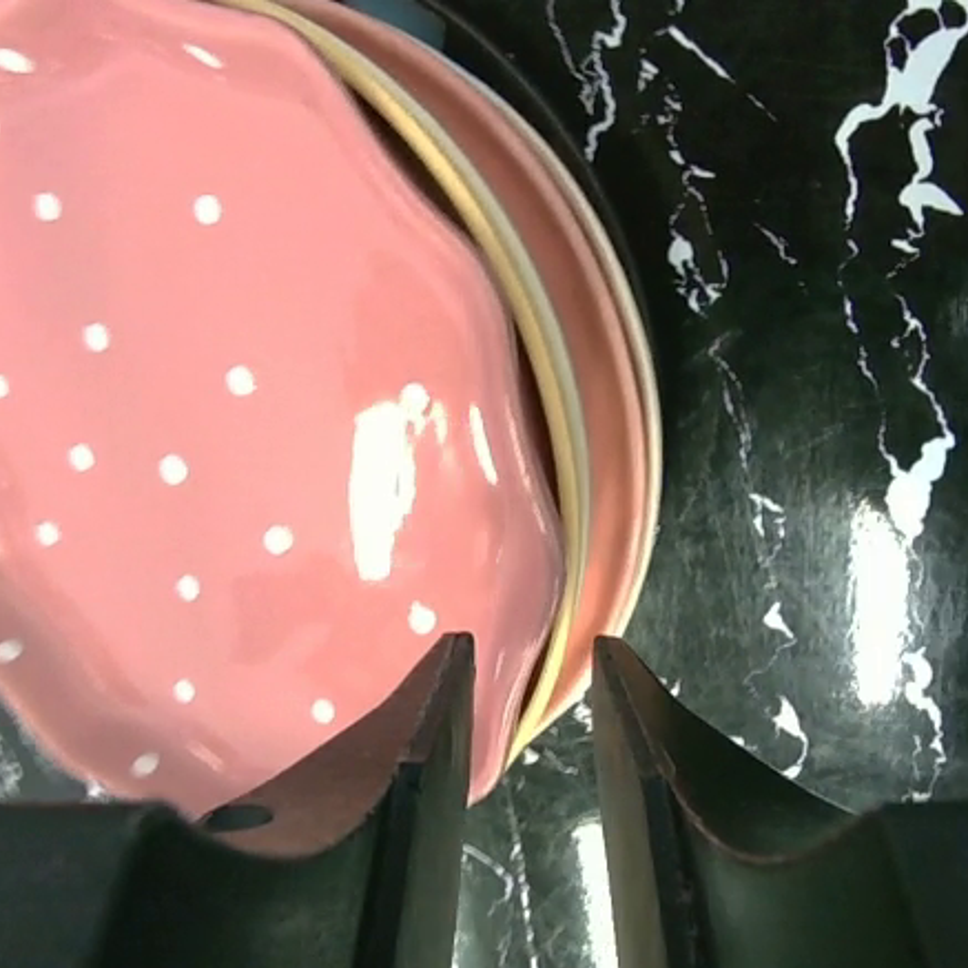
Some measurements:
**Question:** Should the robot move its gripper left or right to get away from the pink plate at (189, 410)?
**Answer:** Right.

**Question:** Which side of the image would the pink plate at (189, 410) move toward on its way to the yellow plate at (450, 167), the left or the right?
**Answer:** Right.

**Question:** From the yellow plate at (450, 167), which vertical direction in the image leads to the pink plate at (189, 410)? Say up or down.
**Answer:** Down.

